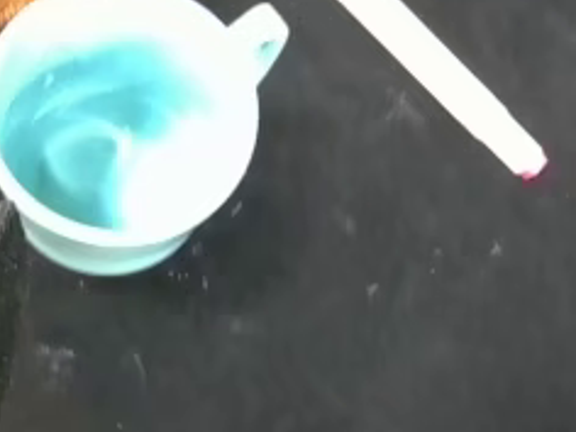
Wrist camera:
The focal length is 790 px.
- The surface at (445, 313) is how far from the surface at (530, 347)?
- 4.3 cm
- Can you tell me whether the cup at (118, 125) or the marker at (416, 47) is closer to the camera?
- The cup
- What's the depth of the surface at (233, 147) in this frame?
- 23.8 cm
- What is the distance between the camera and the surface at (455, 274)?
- 34.5 cm
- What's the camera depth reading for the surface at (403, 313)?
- 33.3 cm
